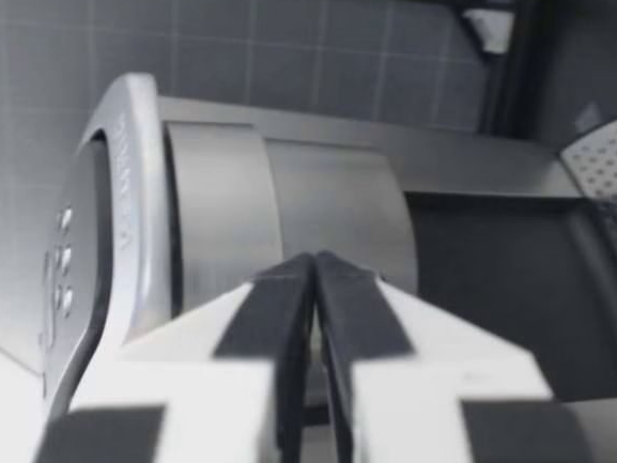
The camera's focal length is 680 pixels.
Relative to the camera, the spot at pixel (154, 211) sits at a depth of 18.8 cm.
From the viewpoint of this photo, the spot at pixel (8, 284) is 44.7 cm away.
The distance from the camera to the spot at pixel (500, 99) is 49.8 cm.
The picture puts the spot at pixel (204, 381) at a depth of 6.4 cm.
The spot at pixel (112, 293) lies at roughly 20.0 cm from the camera.
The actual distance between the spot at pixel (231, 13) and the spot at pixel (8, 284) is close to 22.7 cm.
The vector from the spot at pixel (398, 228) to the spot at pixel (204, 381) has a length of 18.3 cm.
